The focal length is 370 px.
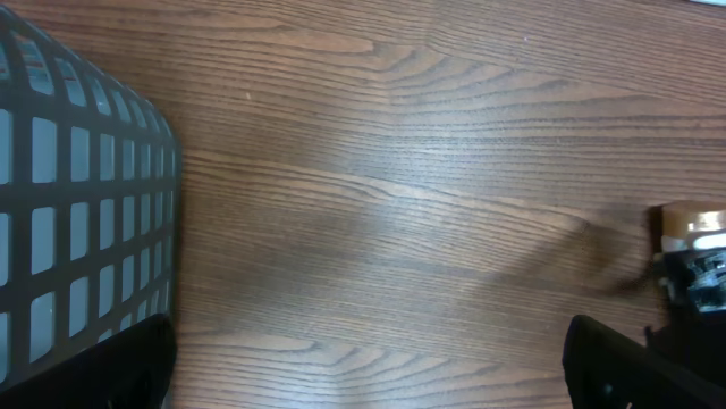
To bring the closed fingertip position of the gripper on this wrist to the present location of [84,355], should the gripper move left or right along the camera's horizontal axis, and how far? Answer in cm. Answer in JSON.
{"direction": "left", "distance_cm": 5.5}

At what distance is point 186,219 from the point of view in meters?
0.334

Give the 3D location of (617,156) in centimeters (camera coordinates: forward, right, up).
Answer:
(35.2, 24.4, 4.8)

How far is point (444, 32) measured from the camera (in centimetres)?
33.4

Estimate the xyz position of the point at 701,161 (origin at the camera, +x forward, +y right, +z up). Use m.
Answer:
(0.357, 0.330, 0.043)

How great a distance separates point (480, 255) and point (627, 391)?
11.45 inches

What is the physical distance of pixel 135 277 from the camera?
23.7 cm

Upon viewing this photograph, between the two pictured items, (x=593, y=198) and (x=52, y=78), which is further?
(x=593, y=198)

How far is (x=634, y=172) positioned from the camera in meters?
0.354

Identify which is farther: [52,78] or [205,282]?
[205,282]

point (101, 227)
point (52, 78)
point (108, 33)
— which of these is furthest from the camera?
point (108, 33)

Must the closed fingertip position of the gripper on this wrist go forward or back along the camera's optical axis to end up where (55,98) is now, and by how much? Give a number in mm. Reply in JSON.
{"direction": "forward", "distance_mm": 57}

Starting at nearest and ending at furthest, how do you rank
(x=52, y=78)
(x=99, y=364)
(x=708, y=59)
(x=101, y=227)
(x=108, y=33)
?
(x=99, y=364) → (x=52, y=78) → (x=101, y=227) → (x=108, y=33) → (x=708, y=59)

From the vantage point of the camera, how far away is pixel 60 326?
6.42 inches

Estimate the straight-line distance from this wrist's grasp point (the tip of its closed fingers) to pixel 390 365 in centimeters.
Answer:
28.8

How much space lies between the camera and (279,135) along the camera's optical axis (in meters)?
0.333

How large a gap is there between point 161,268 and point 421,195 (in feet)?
0.741

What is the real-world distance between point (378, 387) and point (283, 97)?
0.289 m

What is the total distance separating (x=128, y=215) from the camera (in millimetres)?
222

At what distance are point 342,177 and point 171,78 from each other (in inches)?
6.84

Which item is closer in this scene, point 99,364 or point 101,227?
point 99,364

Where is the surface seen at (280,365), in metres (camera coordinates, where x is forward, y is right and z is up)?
(0.350, -0.080, -0.152)

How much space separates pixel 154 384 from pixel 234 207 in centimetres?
26.2

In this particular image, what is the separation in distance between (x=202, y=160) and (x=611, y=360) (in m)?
0.332

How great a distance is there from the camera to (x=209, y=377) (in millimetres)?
347

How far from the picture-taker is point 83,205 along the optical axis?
174mm

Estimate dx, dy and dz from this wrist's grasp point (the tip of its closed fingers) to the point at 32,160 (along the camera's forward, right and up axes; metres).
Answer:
(0.045, -0.126, 0.051)
